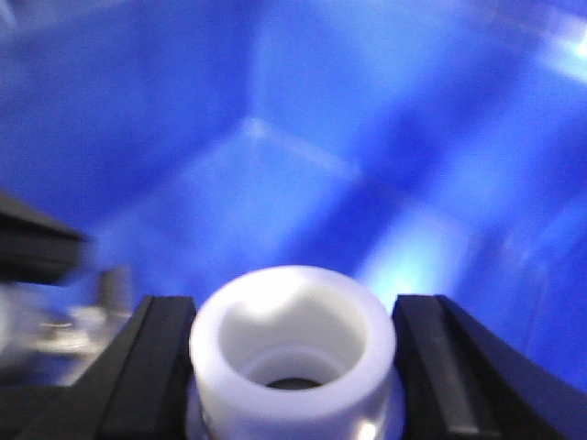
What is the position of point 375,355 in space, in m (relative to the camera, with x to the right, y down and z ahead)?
(0.016, 0.029, 0.088)

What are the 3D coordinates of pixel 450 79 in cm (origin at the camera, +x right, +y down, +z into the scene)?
(11.1, -8.7, 31.7)

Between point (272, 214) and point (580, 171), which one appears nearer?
point (580, 171)

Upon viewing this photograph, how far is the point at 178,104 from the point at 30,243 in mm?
242

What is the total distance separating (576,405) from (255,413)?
0.159ft

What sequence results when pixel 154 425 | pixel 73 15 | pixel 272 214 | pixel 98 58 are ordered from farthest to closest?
pixel 272 214 → pixel 98 58 → pixel 73 15 → pixel 154 425

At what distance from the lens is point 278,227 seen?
0.373m

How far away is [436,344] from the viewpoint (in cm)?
8.8

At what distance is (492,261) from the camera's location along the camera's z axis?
36.2 cm

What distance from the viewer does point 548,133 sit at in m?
0.307

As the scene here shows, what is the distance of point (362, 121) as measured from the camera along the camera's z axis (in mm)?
379

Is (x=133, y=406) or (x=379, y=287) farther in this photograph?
(x=379, y=287)

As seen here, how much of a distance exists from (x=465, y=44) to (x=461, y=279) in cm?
17.3

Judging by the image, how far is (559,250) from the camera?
1.156ft

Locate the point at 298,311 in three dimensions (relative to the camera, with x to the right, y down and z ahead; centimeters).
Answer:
(0.2, 2.4, 10.4)

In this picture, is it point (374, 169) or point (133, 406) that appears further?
point (374, 169)

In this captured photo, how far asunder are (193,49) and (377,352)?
11.75 inches

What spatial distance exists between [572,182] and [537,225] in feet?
0.147

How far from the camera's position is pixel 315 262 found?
34.5 cm

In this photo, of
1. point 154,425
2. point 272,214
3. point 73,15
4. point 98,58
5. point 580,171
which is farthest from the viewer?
point 272,214

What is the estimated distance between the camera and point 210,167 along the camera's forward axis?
39.7 centimetres

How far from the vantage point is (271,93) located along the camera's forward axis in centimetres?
38.7

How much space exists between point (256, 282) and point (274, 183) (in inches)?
11.99
